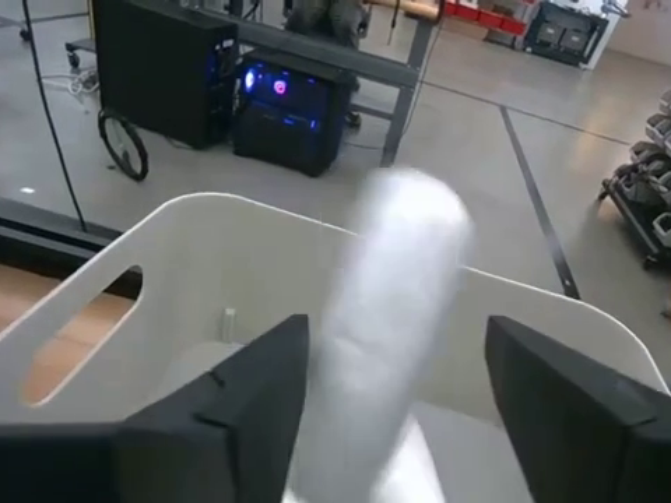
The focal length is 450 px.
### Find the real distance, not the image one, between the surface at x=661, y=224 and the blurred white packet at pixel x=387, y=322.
roughly 266 centimeters

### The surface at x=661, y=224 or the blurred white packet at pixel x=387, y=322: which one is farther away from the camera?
the surface at x=661, y=224

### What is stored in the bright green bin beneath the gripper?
The bin beneath the gripper is not bright green but a pale off-white, and a blurred white object is seen at it.

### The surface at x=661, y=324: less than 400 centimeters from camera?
yep

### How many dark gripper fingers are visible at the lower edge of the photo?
Two dark gripper fingers are visible.

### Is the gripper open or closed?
It is open.

